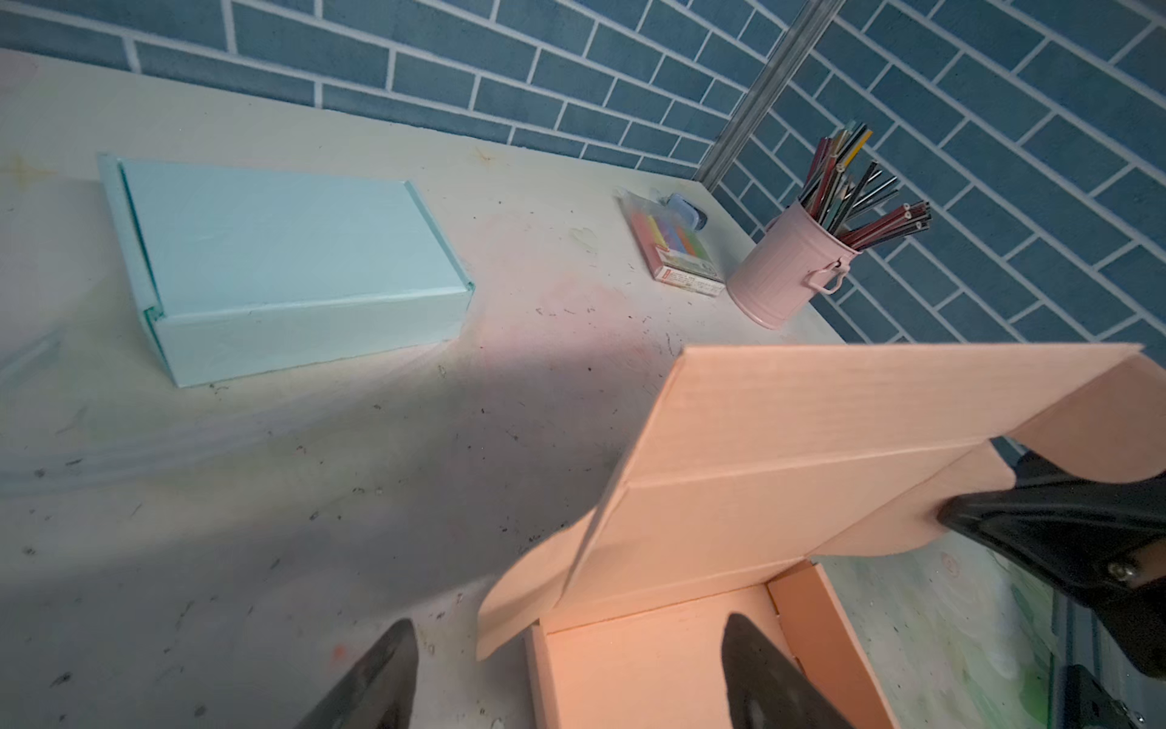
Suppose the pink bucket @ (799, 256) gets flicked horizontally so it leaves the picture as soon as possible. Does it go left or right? Right
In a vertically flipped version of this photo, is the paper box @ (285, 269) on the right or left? Left
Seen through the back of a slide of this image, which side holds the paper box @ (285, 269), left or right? Right
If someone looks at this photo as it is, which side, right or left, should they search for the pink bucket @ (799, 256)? Right
